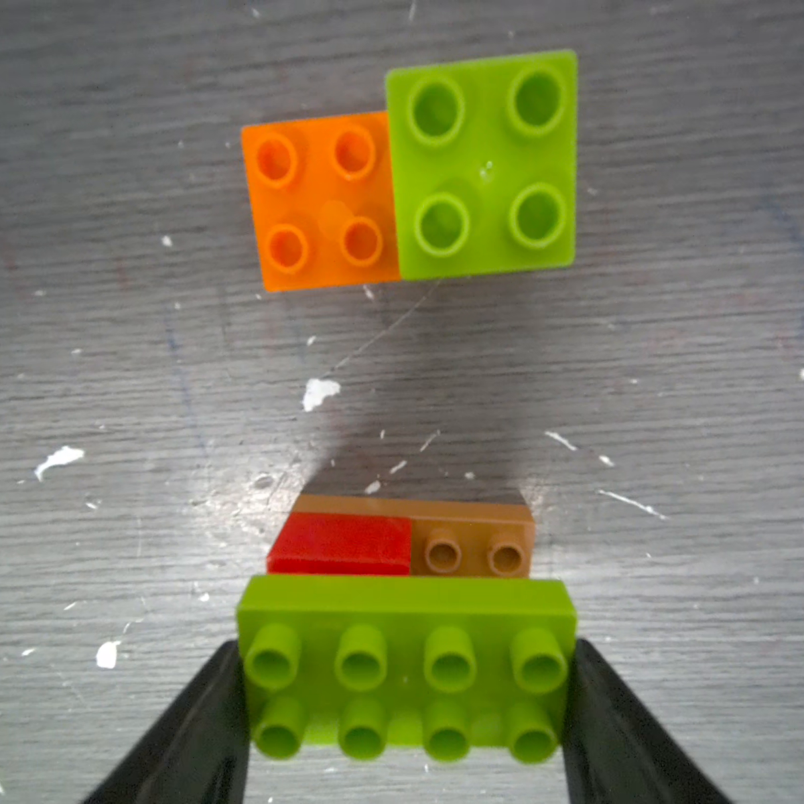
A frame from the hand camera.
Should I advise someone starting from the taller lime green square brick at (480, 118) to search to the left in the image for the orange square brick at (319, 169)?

yes

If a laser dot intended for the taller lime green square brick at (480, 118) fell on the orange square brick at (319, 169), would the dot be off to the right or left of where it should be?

left

